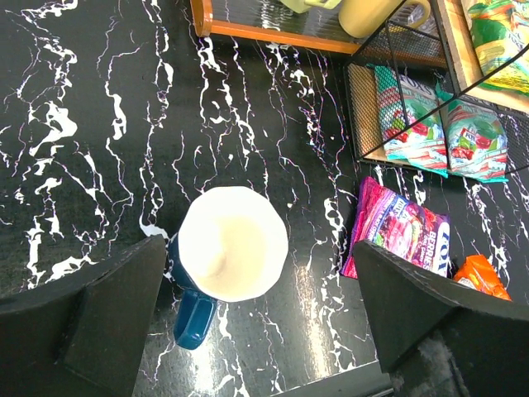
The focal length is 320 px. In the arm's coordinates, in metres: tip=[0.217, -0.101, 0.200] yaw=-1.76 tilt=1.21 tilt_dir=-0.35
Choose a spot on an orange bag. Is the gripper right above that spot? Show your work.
Orange bag: pixel (476, 275)
Where the gripper would land: (185, 274)
Offset right in the image ≈ 0.406 m
Offset up in the image ≈ 0.017 m
Image right, in the arm's axes = (cos(yaw), sin(yaw)) = (cos(-1.76), sin(-1.76)) = (-0.188, -0.982)
Image up, in the arm's axes = (-sin(yaw), cos(yaw)) = (0.982, -0.188)
Move = offset right × image right + offset up × image up = 0.406 × (-0.188, -0.982) + 0.017 × (0.982, -0.188) = (-0.060, -0.402) m
Target = tip + move = (0.217, -0.101) + (-0.060, -0.402) = (0.157, -0.503) m
Length of the move = √((-0.060)² + (-0.402)²) = 0.406 m
Lined up (within 0.02 m)? 0.406 ≥ 0.02, so no
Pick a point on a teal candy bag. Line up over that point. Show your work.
Teal candy bag: pixel (419, 146)
Where the gripper would land: (185, 274)
Offset right in the image ≈ 0.305 m
Offset up in the image ≈ 0.190 m
Image right, in the arm's axes = (cos(yaw), sin(yaw)) = (cos(-1.76), sin(-1.76)) = (-0.188, -0.982)
Image up, in the arm's axes = (-sin(yaw), cos(yaw)) = (0.982, -0.188)
Move = offset right × image right + offset up × image up = 0.305 × (-0.188, -0.982) + 0.190 × (0.982, -0.188) = (0.129, -0.335) m
Target = tip + move = (0.217, -0.101) + (0.129, -0.335) = (0.346, -0.436) m
Length of the move = √(0.129² + (-0.335)²) = 0.359 m
Lined up already (within 0.02 m)? 0.359 ≥ 0.02, so no
